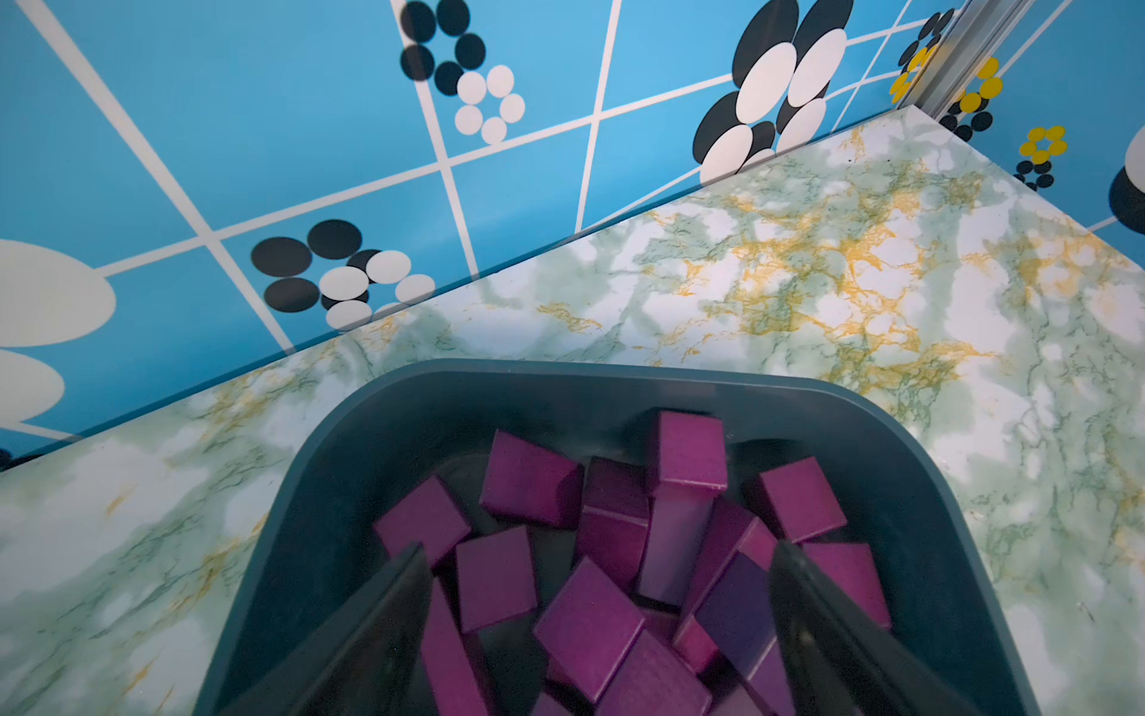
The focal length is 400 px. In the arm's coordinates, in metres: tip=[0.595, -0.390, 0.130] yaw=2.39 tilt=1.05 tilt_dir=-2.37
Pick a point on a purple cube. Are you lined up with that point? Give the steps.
Purple cube: pixel (534, 483)
Going straight down, the gripper lands at: (578, 580)
Gap right in the picture ≈ -0.019 m
Gap up in the picture ≈ 0.035 m
Picture right, in the arm's axes = (cos(yaw), sin(yaw)) = (cos(2.39), sin(2.39)) = (-0.731, 0.683)
Picture up, in the arm's axes = (-sin(yaw), cos(yaw)) = (-0.683, -0.731)
Move = gap right × picture right + gap up × picture up = -0.019 × (-0.731, 0.683) + 0.035 × (-0.683, -0.731) = (-0.010, -0.039) m
New position = tip + move = (0.595, -0.390) + (-0.010, -0.039) = (0.585, -0.429) m
Length of the move = √((-0.010)² + (-0.039)²) = 0.040 m
Lined up (within 0.02 m)? 0.040 ≥ 0.02, so no
